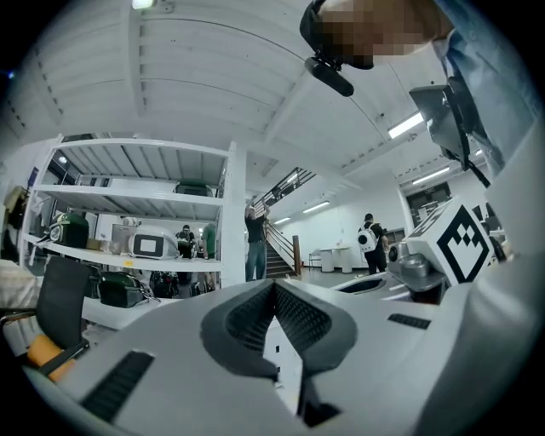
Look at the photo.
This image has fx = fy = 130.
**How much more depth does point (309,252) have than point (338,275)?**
The gap is 1.67 m.

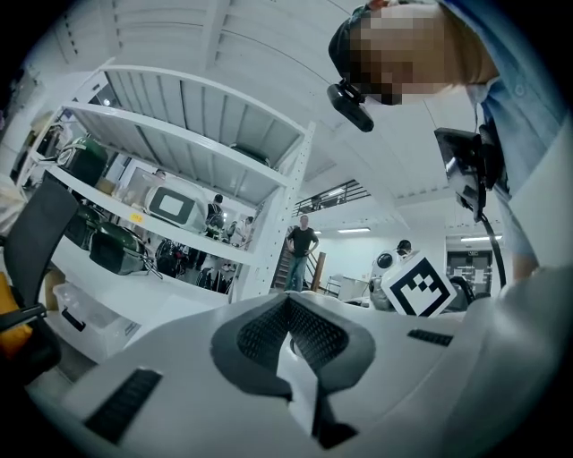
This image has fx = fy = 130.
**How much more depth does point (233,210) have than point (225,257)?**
The gap is 4.38 m.

